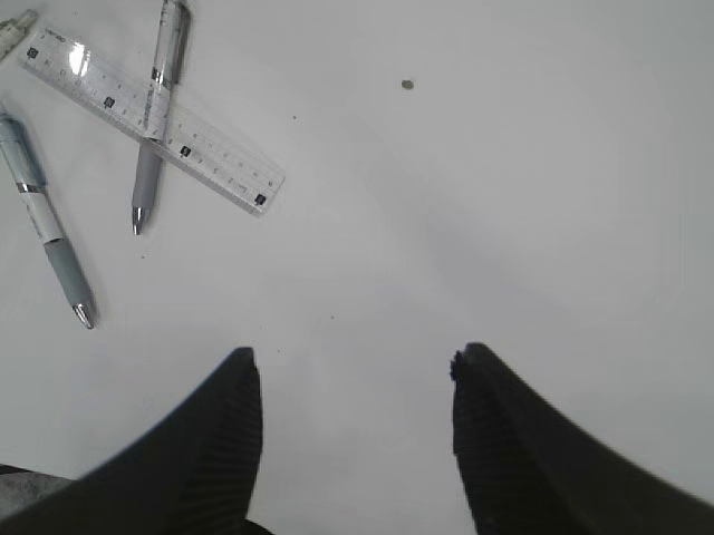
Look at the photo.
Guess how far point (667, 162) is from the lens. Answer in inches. Looks like 11.4 in.
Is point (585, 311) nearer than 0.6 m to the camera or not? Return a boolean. True
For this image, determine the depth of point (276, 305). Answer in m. Point (276, 305) sits about 0.318 m away.
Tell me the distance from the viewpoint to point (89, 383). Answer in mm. I'd estimate 333 mm.
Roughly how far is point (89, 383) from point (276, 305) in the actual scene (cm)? Roughly 12.5 cm in a straight line.
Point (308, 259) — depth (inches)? Around 12.4 in.
